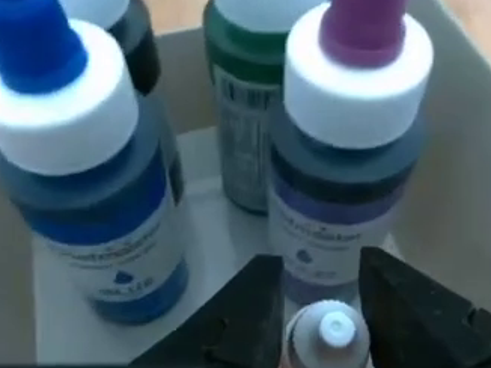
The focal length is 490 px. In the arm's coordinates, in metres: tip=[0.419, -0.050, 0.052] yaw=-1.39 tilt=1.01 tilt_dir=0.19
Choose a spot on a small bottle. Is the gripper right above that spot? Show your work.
Small bottle: pixel (321, 350)
Going straight down, the gripper lands at: (307, 351)
Error right in the image ≈ -0.002 m
Error up in the image ≈ -0.023 m
Image right, in the arm's axes = (cos(yaw), sin(yaw)) = (cos(-1.39), sin(-1.39)) = (0.180, -0.984)
Image up, in the arm's axes = (-sin(yaw), cos(yaw)) = (0.984, 0.180)
Move = error right · image right + error up · image up = -0.002 · (0.180, -0.984) + (-0.023) · (0.984, 0.180) = (-0.023, -0.002) m
Goal = tip + move = (0.419, -0.050) + (-0.023, -0.002) = (0.396, -0.052) m
Distance to move = √((-0.023)² + (-0.002)²) = 0.023 m
Lined up (within 0.02 m)? 0.023 ≥ 0.02, so no
